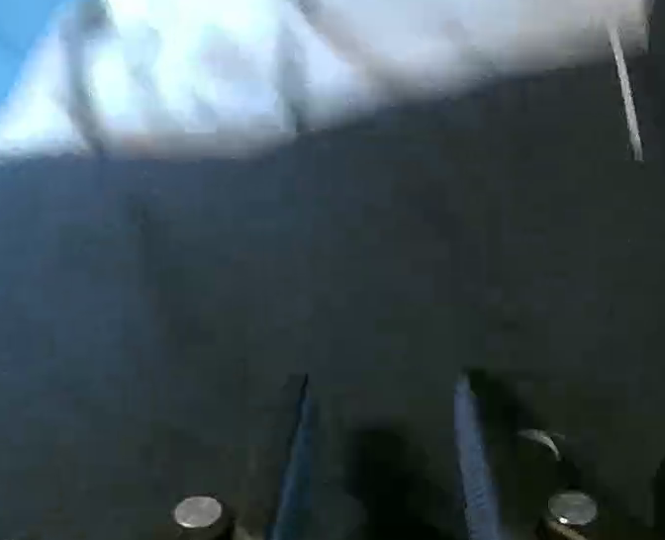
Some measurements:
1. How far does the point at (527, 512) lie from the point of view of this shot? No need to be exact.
8 cm.
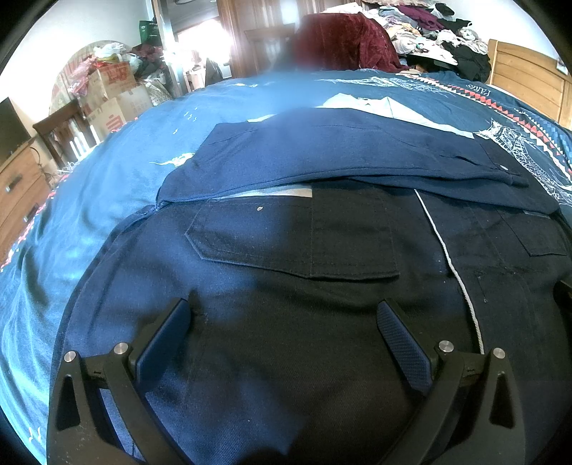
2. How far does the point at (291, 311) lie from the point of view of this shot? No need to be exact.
11 cm.
